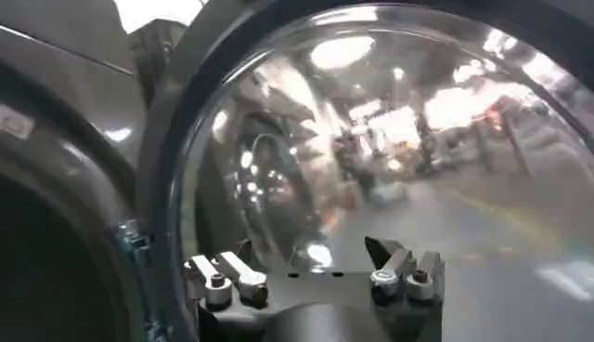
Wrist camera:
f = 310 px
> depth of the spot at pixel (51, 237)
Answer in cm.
About 30.3 cm.
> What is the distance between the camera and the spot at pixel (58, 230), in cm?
About 30.7 cm.
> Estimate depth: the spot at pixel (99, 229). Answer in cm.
About 33.5 cm.
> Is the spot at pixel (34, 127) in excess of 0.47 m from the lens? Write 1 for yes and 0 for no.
0
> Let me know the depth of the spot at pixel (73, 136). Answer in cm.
About 32.9 cm.
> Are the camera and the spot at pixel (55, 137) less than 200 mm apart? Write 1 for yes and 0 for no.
0
